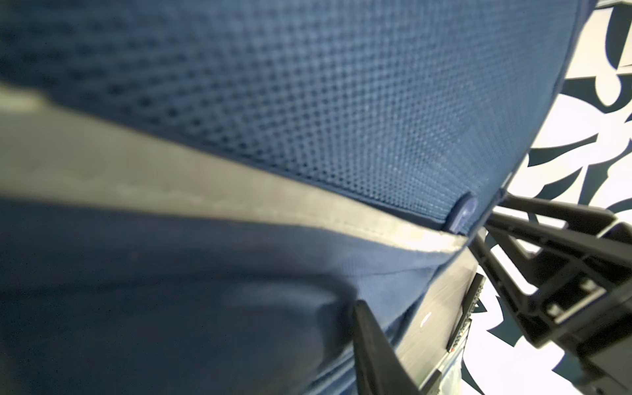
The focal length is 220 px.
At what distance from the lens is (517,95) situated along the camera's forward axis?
8.6cm

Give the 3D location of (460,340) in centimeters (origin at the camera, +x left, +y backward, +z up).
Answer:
(-36.5, -57.4, -36.5)

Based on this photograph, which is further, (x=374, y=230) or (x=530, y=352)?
(x=530, y=352)

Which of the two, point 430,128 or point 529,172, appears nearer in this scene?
point 430,128

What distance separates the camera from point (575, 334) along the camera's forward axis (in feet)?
0.380

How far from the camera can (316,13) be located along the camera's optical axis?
4.2 centimetres

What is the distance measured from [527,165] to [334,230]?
67.1 centimetres

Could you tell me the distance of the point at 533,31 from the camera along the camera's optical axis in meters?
0.071

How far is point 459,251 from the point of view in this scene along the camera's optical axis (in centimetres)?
13.1

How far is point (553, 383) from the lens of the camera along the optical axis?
19.33 inches

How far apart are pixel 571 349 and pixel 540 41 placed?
0.482 ft

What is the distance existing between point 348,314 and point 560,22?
124 mm

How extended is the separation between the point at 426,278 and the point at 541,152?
60.2 centimetres

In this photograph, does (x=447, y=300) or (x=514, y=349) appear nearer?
(x=447, y=300)

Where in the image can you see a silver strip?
(239, 191)

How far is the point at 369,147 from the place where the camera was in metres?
0.058

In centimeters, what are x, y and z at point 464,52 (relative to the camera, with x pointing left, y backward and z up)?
(-3.9, -6.0, 3.5)

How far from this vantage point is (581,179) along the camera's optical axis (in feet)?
1.518
